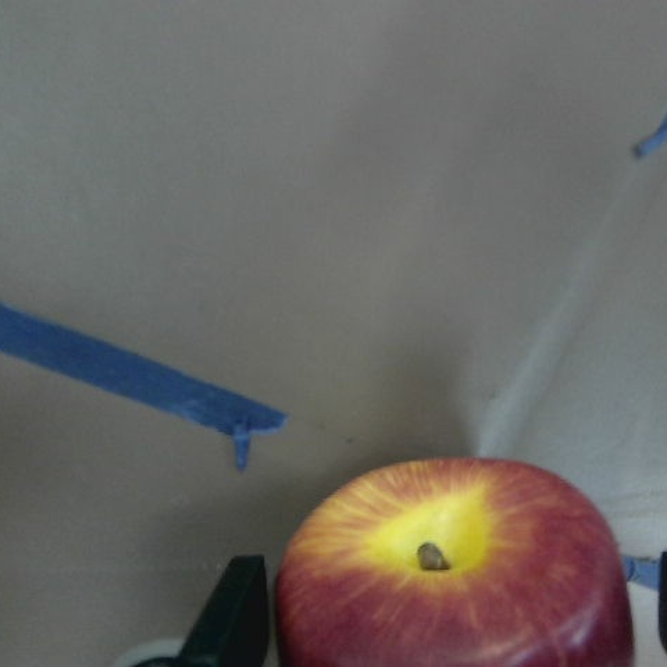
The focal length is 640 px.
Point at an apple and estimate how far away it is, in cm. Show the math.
Position in the image: (455, 578)
Edges: (282, 562), (619, 562)
Size in pixels = 619 − 282 = 337 px
True size ≈ 6.8 cm
Distance from the camera = focal length × true size ÷ size in pixels = 640 × 6.8 ÷ 337 = 12.9 cm
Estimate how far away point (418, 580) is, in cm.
12.2
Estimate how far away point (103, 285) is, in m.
0.134
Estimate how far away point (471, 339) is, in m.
0.162
